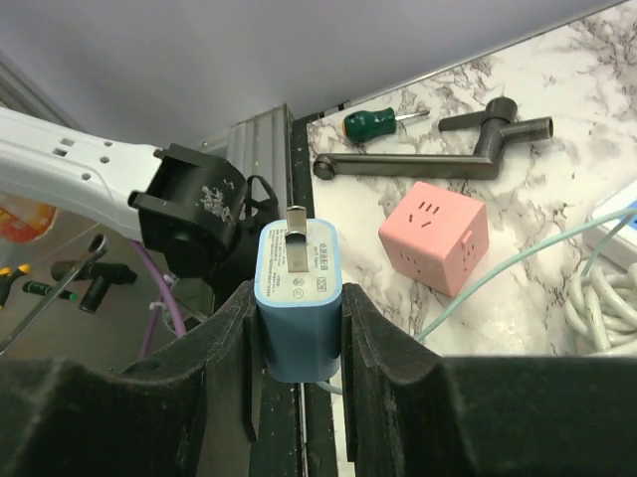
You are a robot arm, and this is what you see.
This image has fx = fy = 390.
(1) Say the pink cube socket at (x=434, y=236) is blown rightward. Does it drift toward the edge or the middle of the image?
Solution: the edge
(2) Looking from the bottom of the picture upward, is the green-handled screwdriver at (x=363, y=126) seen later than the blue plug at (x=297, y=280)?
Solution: yes
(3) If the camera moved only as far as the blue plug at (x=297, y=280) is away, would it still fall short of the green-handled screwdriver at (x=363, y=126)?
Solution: yes
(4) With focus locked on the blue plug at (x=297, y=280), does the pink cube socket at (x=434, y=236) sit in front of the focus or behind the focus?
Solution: behind the focus
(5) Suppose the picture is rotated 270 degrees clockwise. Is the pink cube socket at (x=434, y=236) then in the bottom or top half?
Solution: top
